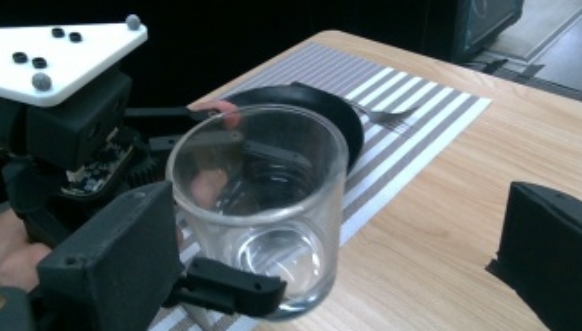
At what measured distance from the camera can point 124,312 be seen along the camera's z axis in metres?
0.07

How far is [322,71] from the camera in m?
0.55

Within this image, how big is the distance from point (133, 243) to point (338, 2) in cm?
166.2

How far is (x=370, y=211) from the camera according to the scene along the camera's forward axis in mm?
353

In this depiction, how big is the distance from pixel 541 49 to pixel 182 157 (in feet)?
6.58

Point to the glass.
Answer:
(257,207)

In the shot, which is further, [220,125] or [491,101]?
[491,101]

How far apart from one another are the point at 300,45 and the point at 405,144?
292 millimetres

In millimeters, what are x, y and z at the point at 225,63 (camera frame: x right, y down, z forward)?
(-225, -350, 1368)

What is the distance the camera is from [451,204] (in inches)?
13.50

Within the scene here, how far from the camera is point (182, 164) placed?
7.16 inches

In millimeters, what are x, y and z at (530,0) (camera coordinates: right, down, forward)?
(1309, -897, 2086)

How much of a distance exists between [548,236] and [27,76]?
0.16 meters

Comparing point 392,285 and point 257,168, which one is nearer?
point 257,168

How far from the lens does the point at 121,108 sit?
7.05 inches

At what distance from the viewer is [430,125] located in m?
0.43

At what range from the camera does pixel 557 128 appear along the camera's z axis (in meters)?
0.39

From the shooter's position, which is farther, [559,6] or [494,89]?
[559,6]
